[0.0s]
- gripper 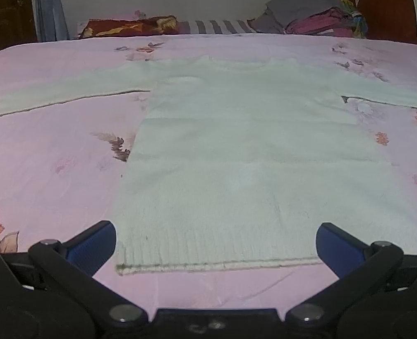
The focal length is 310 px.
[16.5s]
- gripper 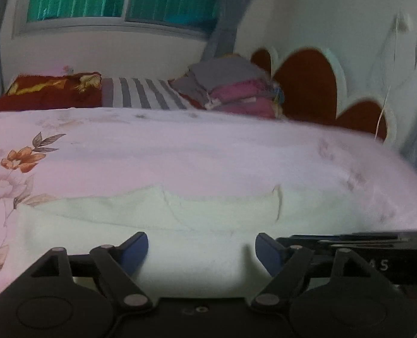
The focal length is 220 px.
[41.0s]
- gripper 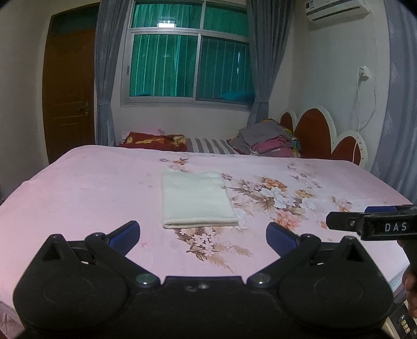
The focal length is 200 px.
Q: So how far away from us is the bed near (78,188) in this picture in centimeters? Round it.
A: 51 cm.
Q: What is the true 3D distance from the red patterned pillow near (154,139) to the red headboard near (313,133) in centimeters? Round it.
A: 155 cm.
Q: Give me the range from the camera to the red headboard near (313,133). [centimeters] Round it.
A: 168 cm.
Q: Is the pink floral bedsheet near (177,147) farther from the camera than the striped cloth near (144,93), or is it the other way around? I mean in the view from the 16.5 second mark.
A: The striped cloth.
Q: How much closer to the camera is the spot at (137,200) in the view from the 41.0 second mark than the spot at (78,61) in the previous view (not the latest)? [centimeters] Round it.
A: 80 cm.
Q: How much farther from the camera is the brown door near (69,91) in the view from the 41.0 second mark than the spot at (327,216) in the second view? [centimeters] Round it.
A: 152 cm.
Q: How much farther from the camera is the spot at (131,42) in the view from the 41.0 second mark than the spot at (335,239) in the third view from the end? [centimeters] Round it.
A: 163 cm.
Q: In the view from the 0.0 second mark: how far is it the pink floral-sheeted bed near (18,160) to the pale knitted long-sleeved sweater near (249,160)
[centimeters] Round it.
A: 33 cm.
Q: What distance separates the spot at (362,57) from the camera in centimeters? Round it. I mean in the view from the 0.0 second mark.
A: 76 cm.
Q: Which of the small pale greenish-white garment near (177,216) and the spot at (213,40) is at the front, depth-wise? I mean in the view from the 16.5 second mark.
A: The small pale greenish-white garment near (177,216).
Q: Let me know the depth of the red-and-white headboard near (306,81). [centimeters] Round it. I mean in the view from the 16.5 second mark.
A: 132 cm.
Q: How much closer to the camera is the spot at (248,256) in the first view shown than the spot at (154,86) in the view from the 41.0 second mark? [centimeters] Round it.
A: 177 cm.
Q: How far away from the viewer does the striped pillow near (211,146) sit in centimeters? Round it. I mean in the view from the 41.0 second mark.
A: 202 cm.
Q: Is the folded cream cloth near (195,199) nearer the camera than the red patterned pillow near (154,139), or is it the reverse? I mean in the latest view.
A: The folded cream cloth.
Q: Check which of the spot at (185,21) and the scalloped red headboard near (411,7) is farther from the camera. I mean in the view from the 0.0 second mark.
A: The spot at (185,21).
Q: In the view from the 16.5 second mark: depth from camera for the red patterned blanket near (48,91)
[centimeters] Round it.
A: 80 cm.
